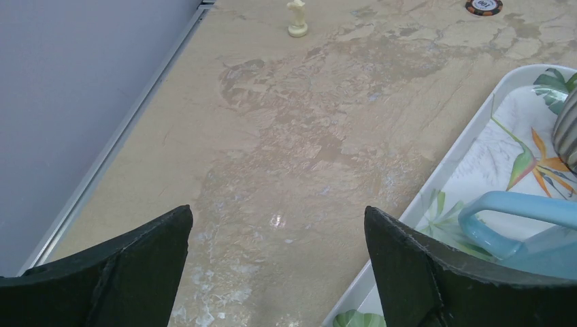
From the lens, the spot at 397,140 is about 266 mm away.
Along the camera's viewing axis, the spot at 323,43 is 351 mm out.
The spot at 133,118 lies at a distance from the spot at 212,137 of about 118 mm.
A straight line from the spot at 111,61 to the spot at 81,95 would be 59 mm long.
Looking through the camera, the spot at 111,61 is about 347 mm away.
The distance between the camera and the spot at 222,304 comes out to 210 mm.
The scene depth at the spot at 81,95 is 317 mm.
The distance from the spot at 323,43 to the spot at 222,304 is 297 mm.
